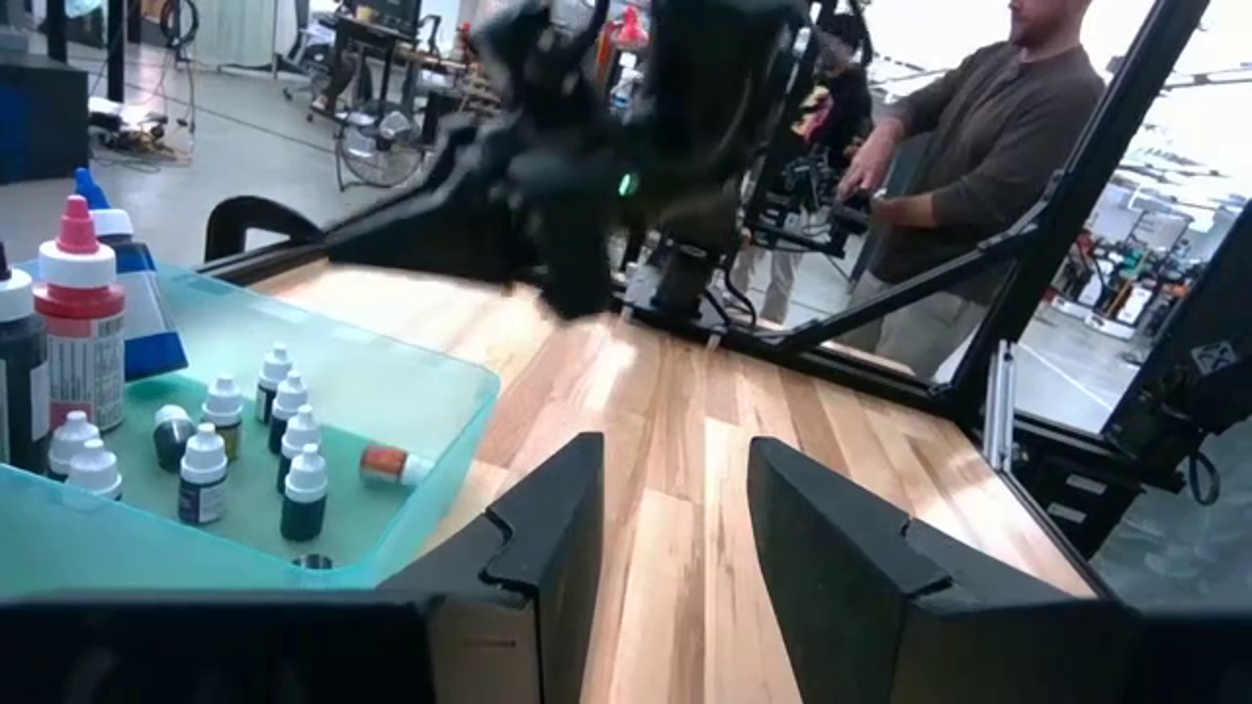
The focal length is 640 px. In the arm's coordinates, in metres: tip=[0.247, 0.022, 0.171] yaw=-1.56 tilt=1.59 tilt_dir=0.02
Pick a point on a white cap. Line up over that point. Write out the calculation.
White cap: pixel (75, 431)
Where the gripper would land: below the picture
Gap right in the picture ≈ -0.219 m
Gap up in the picture ≈ 0.143 m
Picture right, in the arm's axes = (cos(yaw), sin(yaw)) = (cos(-1.56), sin(-1.56)) = (0.011, -1.000)
Picture up, in the arm's axes = (-sin(yaw), cos(yaw)) = (1.000, 0.011)
Move = gap right × picture right + gap up × picture up = -0.219 × (0.011, -1.000) + 0.143 × (1.000, 0.011) = (0.141, 0.221) m
Target = tip + move = (0.247, 0.022) + (0.141, 0.221) = (0.388, 0.243) m
Length of the move = √(0.141² + 0.221²) = 0.262 m
Lined up to begin with (within 0.02 m)? 0.262 ≥ 0.02, so no
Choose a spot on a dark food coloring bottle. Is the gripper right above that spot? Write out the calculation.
Dark food coloring bottle: pixel (306, 478)
Where the gripper would land: below the picture
Gap right in the picture ≈ -0.131 m
Gap up in the picture ≈ 0.166 m
Picture right, in the arm's axes = (cos(yaw), sin(yaw)) = (cos(-1.56), sin(-1.56)) = (0.011, -1.000)
Picture up, in the arm's axes = (-sin(yaw), cos(yaw)) = (1.000, 0.011)
Move = gap right × picture right + gap up × picture up = -0.131 × (0.011, -1.000) + 0.166 × (1.000, 0.011) = (0.165, 0.133) m
Target = tip + move = (0.247, 0.022) + (0.165, 0.133) = (0.412, 0.155) m
Length of the move = √(0.165² + 0.133²) = 0.212 m
Lined up (within 0.02 m)? 0.212 ≥ 0.02, so no
